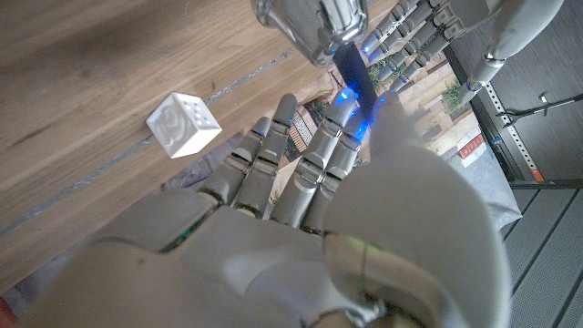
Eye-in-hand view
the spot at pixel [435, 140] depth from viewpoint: 72.0 centimetres.
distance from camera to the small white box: 23.9 centimetres.
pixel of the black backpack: Not found.
